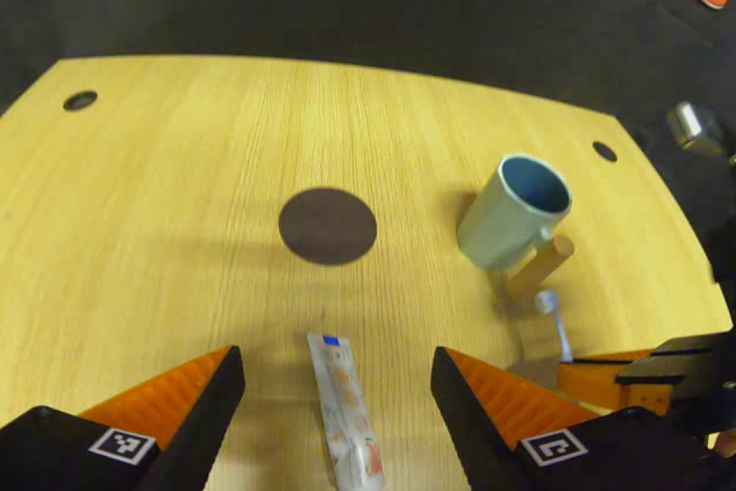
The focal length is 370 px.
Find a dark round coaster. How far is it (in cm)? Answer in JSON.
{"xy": [327, 226], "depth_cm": 33.0}
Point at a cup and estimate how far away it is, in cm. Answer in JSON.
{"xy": [514, 212], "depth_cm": 26.0}
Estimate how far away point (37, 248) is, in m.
0.26
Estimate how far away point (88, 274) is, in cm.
25.9
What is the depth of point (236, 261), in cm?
29.4
